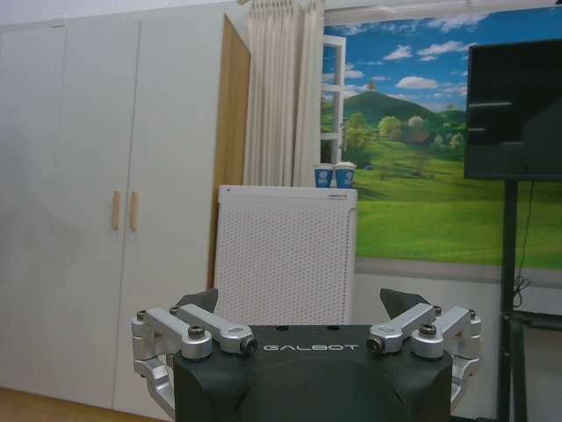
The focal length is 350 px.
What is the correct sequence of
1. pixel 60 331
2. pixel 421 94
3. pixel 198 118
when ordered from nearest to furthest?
pixel 198 118 < pixel 60 331 < pixel 421 94

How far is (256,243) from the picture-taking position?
137.0 centimetres

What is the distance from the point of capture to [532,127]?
1.37 m

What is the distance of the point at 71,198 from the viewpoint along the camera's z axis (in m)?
1.55

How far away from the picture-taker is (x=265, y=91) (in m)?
1.74

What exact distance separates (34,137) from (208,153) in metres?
0.89

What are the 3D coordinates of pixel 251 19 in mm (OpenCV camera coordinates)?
(-155, -1018, 1776)

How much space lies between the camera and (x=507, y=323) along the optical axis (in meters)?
1.42

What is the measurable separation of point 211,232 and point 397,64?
1.25 m

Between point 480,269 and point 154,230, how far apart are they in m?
1.49

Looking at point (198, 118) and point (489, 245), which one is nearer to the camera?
point (198, 118)

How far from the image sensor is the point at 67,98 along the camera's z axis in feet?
5.16

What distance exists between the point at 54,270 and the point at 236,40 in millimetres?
1329

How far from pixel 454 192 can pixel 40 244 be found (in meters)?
1.95

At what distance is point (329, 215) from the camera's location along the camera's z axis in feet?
4.30

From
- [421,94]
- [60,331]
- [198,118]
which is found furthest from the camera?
[421,94]

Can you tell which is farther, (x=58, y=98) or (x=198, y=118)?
(x=58, y=98)

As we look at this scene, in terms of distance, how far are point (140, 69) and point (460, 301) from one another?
1.80 m

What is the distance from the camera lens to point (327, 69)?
1.82 metres

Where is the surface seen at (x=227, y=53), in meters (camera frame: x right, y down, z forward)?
(-0.231, -0.704, 1.482)

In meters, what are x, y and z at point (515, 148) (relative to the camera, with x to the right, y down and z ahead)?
(0.945, -0.279, 1.387)

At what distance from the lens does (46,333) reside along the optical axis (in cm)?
155.1

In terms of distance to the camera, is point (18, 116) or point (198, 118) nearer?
point (198, 118)
